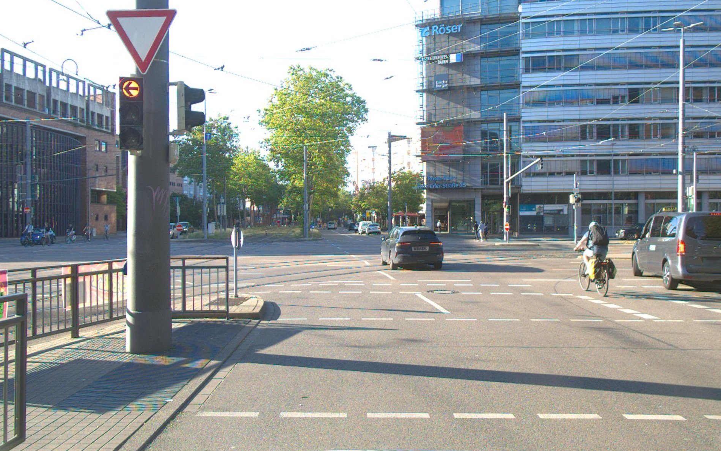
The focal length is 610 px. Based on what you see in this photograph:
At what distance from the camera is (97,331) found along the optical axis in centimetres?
912

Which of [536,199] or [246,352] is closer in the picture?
[246,352]

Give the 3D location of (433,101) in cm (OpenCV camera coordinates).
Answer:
(768, -1246, 6455)

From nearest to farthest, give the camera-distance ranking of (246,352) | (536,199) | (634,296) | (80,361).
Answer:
(80,361) → (246,352) → (634,296) → (536,199)

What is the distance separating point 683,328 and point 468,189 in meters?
54.4

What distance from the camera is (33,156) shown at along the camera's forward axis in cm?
6798

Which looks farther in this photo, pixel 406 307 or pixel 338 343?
pixel 406 307

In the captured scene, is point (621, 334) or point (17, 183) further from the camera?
point (17, 183)

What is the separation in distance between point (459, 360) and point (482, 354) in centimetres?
44

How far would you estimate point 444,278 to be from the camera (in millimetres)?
17631

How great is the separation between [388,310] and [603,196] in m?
54.8

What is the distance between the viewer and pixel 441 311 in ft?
36.1

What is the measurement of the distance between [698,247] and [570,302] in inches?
162

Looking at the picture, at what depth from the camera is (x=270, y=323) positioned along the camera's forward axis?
31.8ft

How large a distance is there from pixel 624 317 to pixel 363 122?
64.6m

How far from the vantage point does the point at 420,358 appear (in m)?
7.17

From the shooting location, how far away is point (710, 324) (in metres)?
9.72

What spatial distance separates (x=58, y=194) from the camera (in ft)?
237

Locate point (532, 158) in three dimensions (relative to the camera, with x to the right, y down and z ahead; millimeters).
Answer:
(16985, -6328, 60127)

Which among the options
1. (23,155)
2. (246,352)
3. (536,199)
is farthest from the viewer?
(23,155)

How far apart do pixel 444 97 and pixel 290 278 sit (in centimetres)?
4941

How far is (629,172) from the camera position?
194ft

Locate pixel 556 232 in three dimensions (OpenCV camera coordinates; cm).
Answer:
(1984, 66, 6186)
